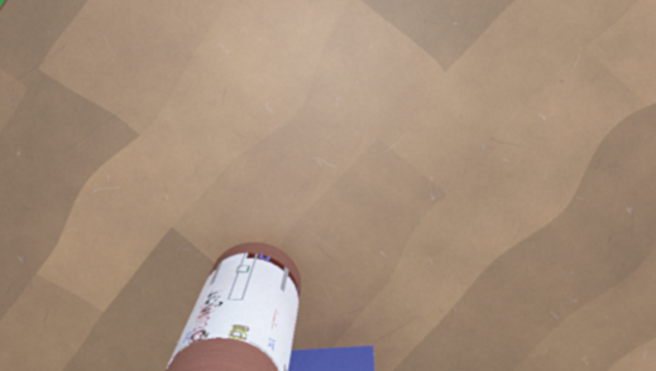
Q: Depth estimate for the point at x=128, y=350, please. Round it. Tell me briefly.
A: Roughly 42 cm from the viewpoint.
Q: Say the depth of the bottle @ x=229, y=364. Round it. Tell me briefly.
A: That's 29 cm.
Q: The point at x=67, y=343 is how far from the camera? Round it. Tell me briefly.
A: Maybe 42 cm.
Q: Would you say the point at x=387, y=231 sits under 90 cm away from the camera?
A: Yes
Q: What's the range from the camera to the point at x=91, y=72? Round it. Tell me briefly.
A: About 37 cm.
